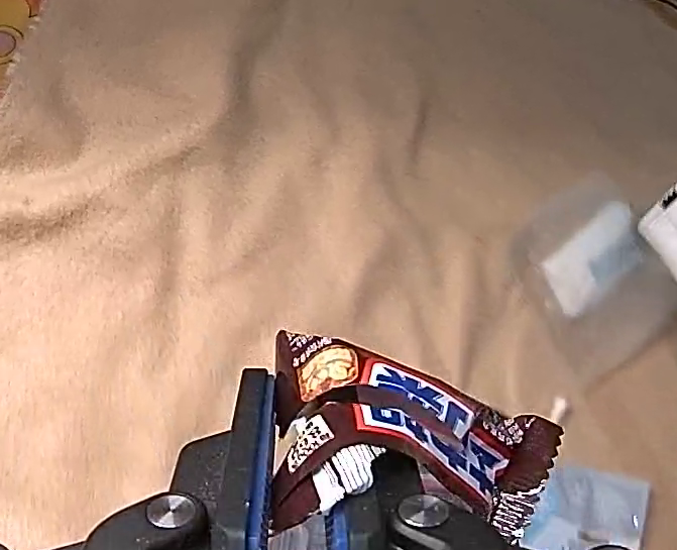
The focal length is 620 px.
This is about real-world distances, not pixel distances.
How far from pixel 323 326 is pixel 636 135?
0.781ft

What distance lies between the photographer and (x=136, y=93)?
23.6 centimetres

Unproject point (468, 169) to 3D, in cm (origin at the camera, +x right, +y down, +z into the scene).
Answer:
(6.0, -4.8, 27.7)

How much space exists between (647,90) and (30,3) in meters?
0.374

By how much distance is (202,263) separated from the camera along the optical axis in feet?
0.716

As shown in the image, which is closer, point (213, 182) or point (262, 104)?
point (213, 182)

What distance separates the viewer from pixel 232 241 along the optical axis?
0.738 ft

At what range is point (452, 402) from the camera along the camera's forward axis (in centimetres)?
12.2

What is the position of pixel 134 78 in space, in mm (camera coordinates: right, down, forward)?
(-84, -81, 240)

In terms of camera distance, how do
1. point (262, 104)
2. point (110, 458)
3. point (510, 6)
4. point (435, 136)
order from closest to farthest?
point (110, 458), point (262, 104), point (435, 136), point (510, 6)

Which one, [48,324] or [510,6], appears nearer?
[48,324]

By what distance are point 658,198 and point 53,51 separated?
31.9cm

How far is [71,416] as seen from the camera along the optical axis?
0.601 feet

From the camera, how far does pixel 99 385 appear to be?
0.624 ft

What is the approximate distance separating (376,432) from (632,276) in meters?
0.237

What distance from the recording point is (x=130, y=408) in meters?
0.190

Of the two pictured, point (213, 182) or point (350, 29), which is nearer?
point (213, 182)

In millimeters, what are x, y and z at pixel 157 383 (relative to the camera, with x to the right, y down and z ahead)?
(-59, 36, 197)

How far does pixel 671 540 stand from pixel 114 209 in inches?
10.66

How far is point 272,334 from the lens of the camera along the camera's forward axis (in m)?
0.216

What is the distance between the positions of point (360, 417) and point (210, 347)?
0.119 metres

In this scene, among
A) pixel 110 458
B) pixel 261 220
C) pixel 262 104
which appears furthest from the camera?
pixel 262 104

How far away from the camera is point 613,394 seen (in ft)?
0.827
